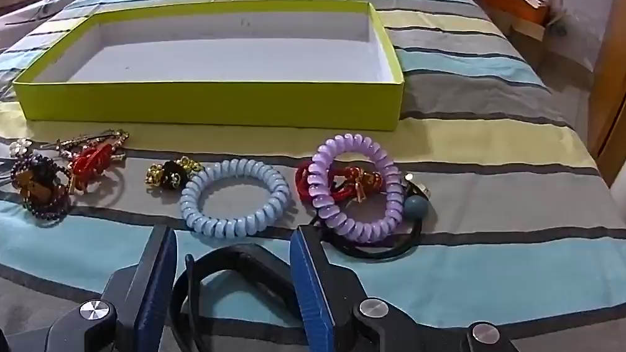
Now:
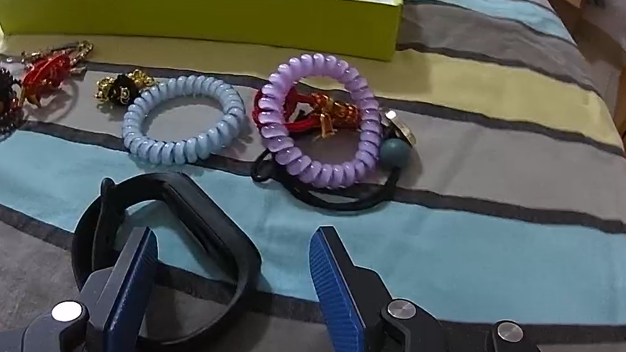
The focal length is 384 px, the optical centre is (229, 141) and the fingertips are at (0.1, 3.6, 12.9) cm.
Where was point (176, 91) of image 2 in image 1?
[222, 174]
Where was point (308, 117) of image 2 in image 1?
[344, 187]
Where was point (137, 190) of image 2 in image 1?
[212, 263]
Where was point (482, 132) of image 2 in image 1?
[479, 179]
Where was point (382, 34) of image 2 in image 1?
[388, 109]
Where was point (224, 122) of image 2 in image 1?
[275, 198]
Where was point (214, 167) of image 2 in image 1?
[272, 237]
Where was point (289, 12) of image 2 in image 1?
[311, 97]
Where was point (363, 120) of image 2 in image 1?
[387, 184]
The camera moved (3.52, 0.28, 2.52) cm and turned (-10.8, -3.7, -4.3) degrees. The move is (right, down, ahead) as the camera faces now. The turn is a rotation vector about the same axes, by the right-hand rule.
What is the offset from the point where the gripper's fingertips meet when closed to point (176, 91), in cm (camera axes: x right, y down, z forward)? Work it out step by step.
Match in image 1: (222, 174)
Lens distortion: small
Without the rotation = (222, 174) rotated by (10.8, 3.7, 4.3) degrees = (247, 102)
Disparity in x = 247 − 176 = 71 px
Pixels from centre = 247 − 229 = 18 px
Depth = (focal length × move right − pixels from centre × move ahead) / disparity = (384 × 3.52 − 18 × 2.52) / 71 = (1351.68 − 45.36) / 71 = 1306.32 / 71 = 18.4 cm
Right of the camera = (x − centre x) × depth / focal length = (176 − 229) × 18.4 / 384 = -2.5 cm
Down from the camera = (y − centre y) × depth / focal length = (91 − 141) × 18.4 / 384 = -2.4 cm
From the fingertips = (right, down, depth) − fingertips = (-2.5, -2.4, 18.4) − (0.1, 3.6, 12.9) = (-2.6, -6.0, 5.5) cm
Would the fingertips close on that exact spot? no
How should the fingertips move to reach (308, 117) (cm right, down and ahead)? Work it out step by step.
Match in image 1: (344, 187)
Lens distortion: small
Without the rotation = (344, 187) rotated by (10.8, 3.7, 4.3) degrees = (370, 124)
Disparity in x = 370 − 308 = 62 px
Pixels from centre = 370 − 229 = 141 px
Depth = (focal length × move right − pixels from centre × move ahead) / disparity = (384 × 3.52 − 141 × 2.52) / 62 = (1351.68 − 355.32) / 62 = 996.36 / 62 = 16.1 cm
Right of the camera = (x − centre x) × depth / focal length = (308 − 229) × 16.1 / 384 = 3.3 cm
Down from the camera = (y − centre y) × depth / focal length = (117 − 141) × 16.1 / 384 = -1.0 cm
From the fingertips = (right, down, depth) − fingertips = (3.3, -1.0, 16.1) − (0.1, 3.6, 12.9) = (3.2, -4.6, 3.2) cm
Would the fingertips close on that exact spot? no
